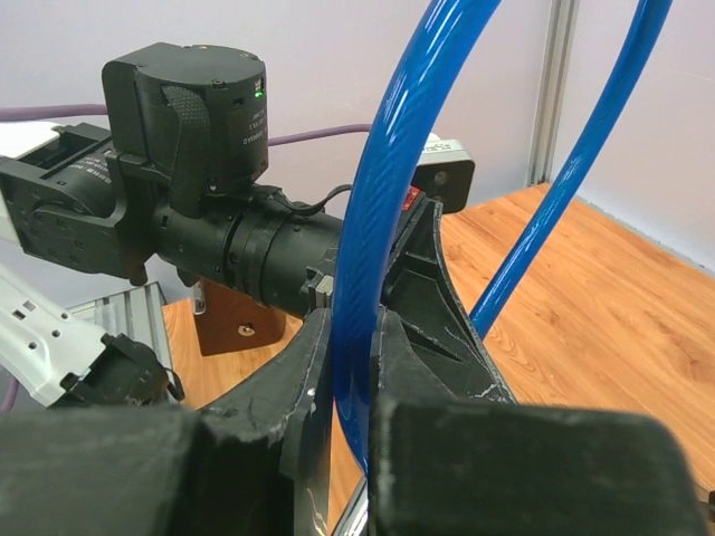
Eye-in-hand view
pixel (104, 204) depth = 10.0 inches
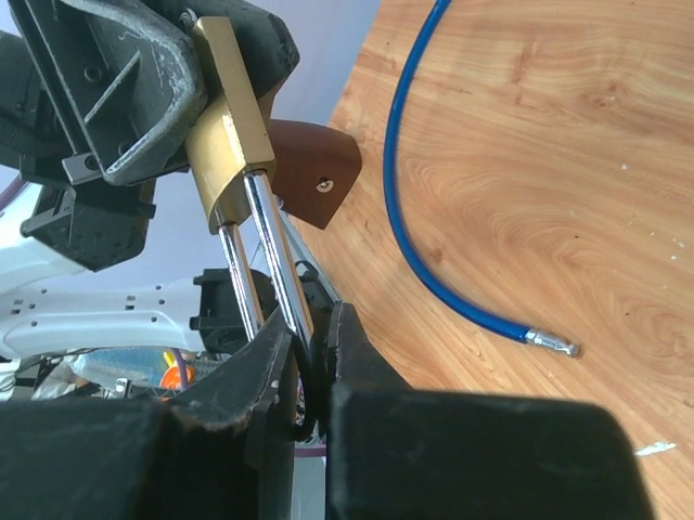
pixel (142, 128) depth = 6.0 inches
